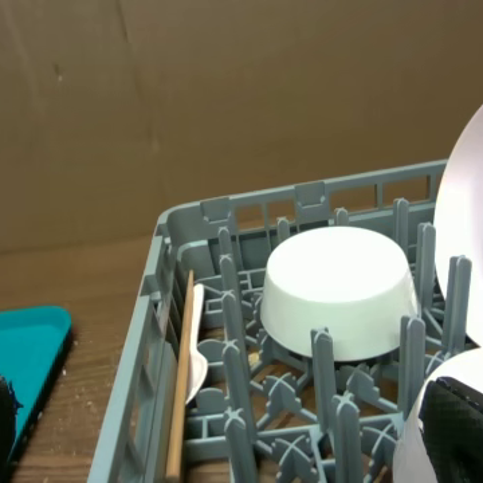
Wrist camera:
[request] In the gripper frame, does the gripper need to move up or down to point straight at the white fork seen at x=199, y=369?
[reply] down
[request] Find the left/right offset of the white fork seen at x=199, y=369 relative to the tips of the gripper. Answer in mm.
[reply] left by 15 mm
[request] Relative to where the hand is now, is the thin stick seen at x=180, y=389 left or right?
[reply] left
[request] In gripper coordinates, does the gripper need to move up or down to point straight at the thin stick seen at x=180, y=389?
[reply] down
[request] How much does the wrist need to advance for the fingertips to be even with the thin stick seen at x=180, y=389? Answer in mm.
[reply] 156 mm
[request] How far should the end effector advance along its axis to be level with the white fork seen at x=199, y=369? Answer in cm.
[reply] 18.1 cm
